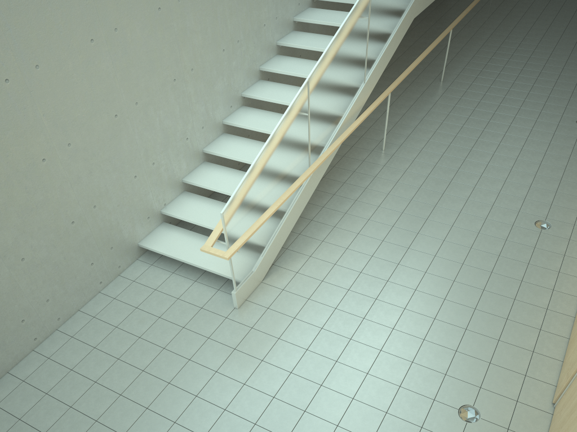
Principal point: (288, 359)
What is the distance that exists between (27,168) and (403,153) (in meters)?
5.09

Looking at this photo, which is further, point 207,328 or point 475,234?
point 475,234

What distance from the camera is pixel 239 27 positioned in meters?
5.88

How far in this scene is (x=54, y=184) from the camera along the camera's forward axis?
445cm

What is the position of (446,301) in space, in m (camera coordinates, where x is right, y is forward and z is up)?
(1.67, 5.07, 0.61)

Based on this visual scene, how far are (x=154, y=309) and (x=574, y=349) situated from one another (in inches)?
162

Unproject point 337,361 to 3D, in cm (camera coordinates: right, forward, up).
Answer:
(48, 462, -3)

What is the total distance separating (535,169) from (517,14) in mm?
6641

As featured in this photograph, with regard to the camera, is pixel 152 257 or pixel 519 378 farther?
pixel 152 257

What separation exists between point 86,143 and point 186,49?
5.59ft

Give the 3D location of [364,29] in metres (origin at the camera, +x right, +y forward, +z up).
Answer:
(0.87, 5.43, 3.75)

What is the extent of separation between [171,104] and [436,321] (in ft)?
12.4

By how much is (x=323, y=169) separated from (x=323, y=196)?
67 centimetres

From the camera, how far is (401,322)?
16.1ft

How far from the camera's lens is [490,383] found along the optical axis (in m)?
4.38

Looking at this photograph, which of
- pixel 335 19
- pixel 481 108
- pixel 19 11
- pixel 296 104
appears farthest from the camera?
pixel 481 108

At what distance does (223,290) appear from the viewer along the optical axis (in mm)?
5338

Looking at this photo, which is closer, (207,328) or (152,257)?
(207,328)

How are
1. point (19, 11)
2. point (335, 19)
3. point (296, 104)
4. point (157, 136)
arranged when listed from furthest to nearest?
point (335, 19)
point (157, 136)
point (296, 104)
point (19, 11)

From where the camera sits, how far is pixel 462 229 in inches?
230

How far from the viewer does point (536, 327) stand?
4.77 metres

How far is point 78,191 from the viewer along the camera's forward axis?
470cm

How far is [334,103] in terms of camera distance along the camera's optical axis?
5433 millimetres
